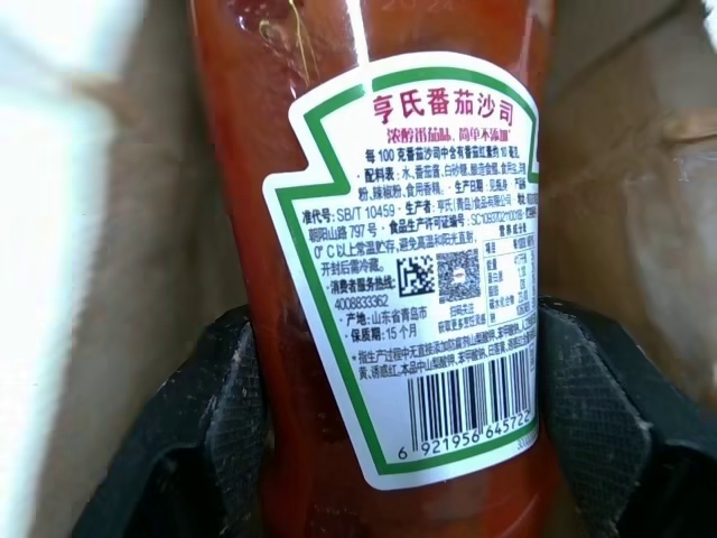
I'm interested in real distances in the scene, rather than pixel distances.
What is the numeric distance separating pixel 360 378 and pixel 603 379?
37mm

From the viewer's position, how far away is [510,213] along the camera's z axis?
75mm

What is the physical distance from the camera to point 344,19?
65 millimetres

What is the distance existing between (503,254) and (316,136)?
0.118 ft

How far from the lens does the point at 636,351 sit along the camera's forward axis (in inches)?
2.74

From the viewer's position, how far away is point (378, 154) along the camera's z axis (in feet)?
0.219

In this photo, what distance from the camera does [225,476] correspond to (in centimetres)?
6.4

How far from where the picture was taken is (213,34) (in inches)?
2.78

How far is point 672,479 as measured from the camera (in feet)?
0.185

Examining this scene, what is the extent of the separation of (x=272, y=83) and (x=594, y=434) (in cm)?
7.3

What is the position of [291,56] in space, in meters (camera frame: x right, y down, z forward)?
(-0.010, -0.032, 0.067)

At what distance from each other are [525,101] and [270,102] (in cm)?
4.4

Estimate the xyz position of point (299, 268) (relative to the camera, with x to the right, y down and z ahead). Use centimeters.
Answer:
(-0.9, 0.0, 6.9)

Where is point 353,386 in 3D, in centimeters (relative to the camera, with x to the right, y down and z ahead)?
(0.0, 1.8, 7.0)

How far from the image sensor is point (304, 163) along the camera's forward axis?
0.067 meters

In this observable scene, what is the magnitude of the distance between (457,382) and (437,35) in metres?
0.055

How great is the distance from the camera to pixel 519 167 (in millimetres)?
76

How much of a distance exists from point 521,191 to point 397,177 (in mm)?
24
